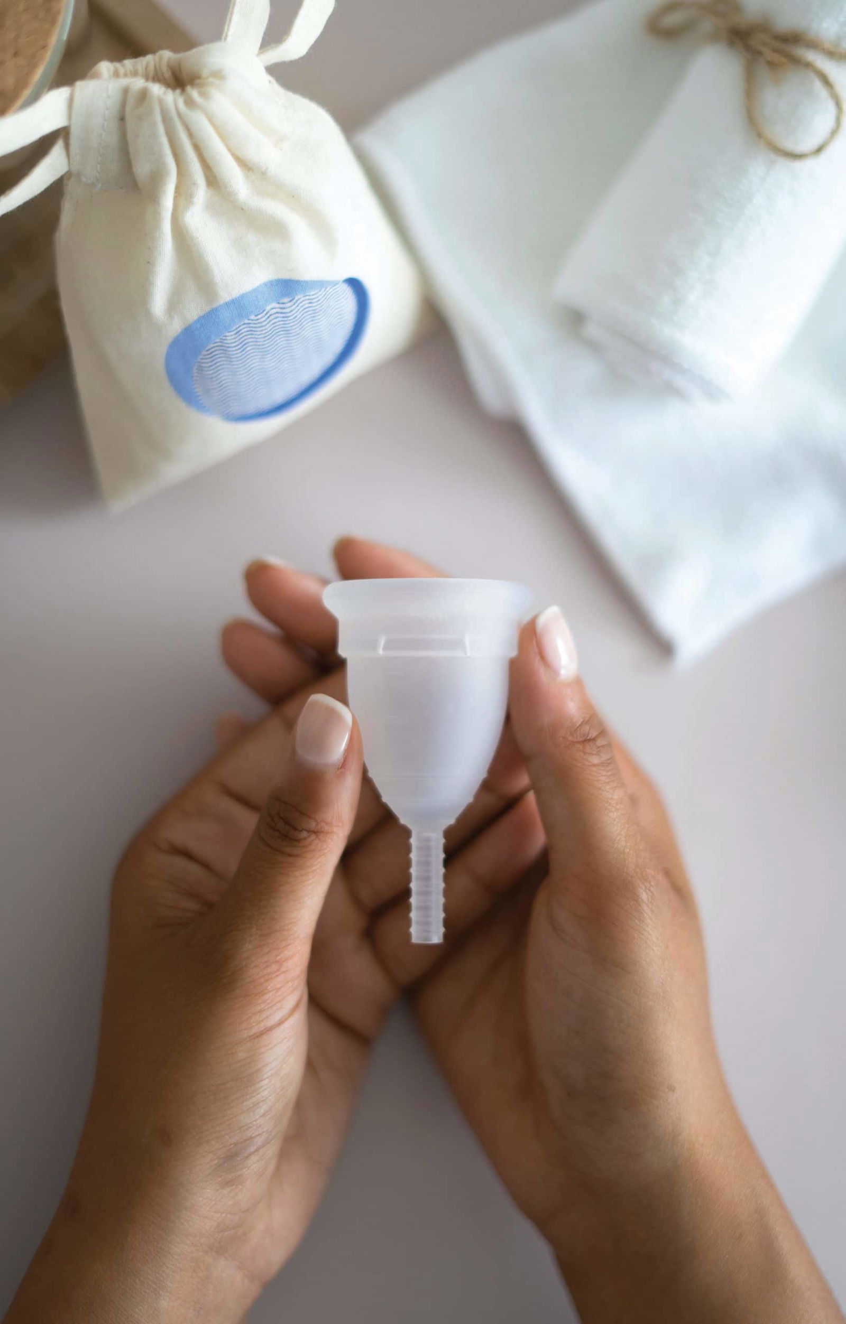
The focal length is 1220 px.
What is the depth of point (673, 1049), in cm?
21.9
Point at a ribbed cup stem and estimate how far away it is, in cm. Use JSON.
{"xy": [427, 886], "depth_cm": 20.8}
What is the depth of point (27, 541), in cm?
27.8
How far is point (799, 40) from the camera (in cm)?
24.7
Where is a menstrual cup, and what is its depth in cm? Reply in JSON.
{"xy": [427, 703], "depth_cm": 19.4}
